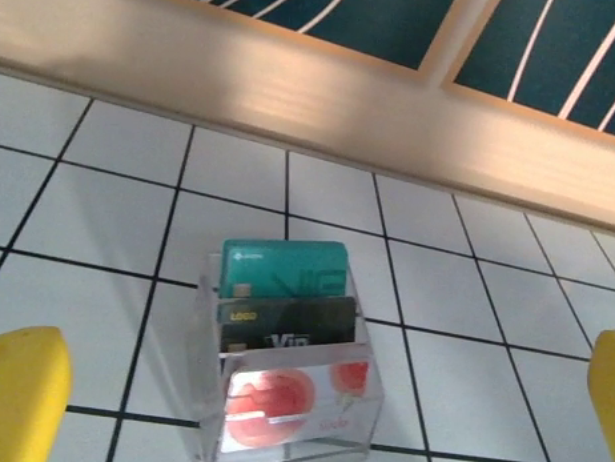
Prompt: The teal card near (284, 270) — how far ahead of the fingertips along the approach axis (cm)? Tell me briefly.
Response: 21 cm forward.

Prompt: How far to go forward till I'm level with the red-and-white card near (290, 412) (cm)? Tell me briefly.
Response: 14 cm in the pointing direction.

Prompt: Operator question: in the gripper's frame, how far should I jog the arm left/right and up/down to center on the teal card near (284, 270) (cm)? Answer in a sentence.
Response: Go 3 cm left and 14 cm down.

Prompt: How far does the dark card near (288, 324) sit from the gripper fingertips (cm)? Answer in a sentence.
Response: It's 24 cm.

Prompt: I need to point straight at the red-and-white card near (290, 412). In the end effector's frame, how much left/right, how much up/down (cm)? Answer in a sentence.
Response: Shift 2 cm left and 19 cm down.

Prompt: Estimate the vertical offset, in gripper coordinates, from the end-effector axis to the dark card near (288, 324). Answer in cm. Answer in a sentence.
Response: It's 16 cm down in the gripper's frame.

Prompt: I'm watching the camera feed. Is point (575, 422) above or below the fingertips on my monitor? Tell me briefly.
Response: Point (575, 422) appears below the fingertips in the 2D image.

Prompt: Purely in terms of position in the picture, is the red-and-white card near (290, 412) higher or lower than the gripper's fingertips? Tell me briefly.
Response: The red-and-white card near (290, 412) is lower in the picture.

